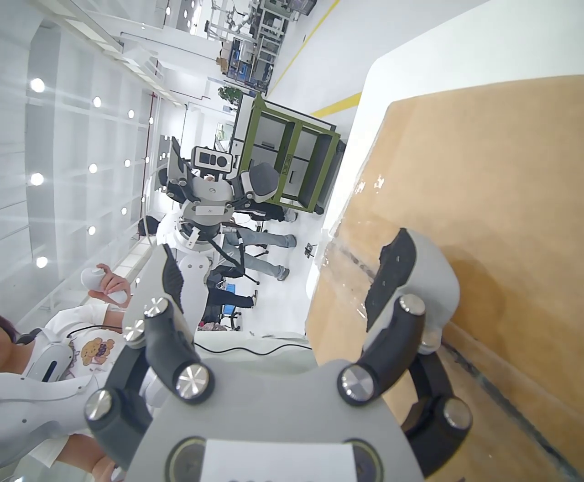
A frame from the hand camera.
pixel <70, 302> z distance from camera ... 4354 mm
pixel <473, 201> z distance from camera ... 97 mm
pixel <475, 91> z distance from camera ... 100 mm
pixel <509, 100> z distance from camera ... 86 mm
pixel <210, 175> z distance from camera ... 364 mm
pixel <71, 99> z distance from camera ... 3628 mm
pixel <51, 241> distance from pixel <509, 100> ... 5891 mm
